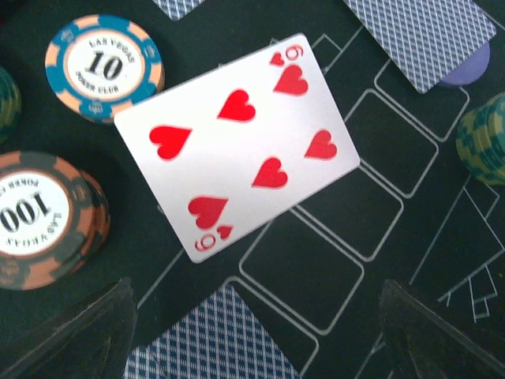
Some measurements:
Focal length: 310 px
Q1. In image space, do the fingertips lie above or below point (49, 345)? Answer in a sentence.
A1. In the picture, the fingertips are above point (49, 345).

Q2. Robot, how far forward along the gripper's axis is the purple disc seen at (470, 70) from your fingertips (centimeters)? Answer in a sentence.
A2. Along the tool axis, the purple disc seen at (470, 70) sits beyond the tool tip by 9.5 centimeters.

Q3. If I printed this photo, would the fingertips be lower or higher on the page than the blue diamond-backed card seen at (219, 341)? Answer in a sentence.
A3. The fingertips are higher in the photo.

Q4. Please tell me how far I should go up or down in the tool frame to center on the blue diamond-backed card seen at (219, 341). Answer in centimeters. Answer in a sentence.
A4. The TCP, moving up or down in the end effector's frame to center on the blue diamond-backed card seen at (219, 341), needs to go 3.0 centimeters down.

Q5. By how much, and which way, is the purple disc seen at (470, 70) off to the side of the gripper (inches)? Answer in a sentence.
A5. Lining my fingers up with the purple disc seen at (470, 70) takes a sideways move of 4.2 inches right.

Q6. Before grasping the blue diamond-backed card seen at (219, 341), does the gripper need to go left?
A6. Yes.

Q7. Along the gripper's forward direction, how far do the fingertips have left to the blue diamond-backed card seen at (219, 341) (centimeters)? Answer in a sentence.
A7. Along where the gripper points, the separation between its tips and the blue diamond-backed card seen at (219, 341) is 0.7 centimeters.

